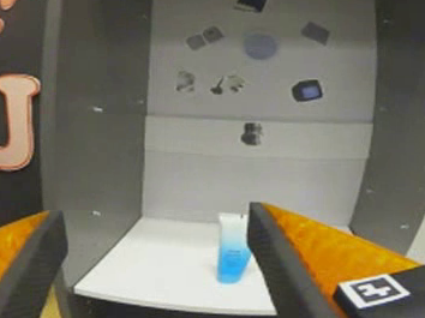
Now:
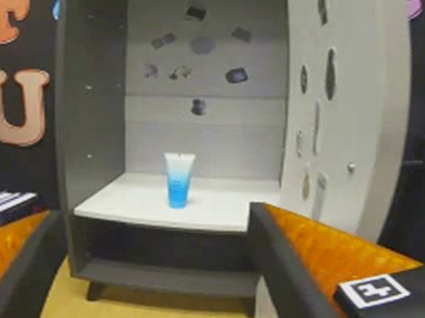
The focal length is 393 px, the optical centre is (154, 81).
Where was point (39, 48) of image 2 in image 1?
[27, 44]
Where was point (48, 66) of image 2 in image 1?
[37, 68]
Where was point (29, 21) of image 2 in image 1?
[17, 9]
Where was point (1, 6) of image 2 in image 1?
out of view
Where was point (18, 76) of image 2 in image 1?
[1, 82]
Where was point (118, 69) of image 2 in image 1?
[138, 77]
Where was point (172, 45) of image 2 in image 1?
[216, 45]
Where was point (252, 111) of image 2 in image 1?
[327, 139]
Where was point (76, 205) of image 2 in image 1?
[77, 278]
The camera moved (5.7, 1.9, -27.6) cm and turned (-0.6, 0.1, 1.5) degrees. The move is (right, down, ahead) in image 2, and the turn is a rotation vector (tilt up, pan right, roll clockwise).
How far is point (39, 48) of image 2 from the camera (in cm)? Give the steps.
Same point in image 1: (27, 44)
Lens distortion: too large to triangulate
Depth ≈ 116.9 cm
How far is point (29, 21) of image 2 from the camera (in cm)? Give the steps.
Same point in image 1: (17, 9)
Lens distortion: too large to triangulate
Depth ≈ 118.3 cm
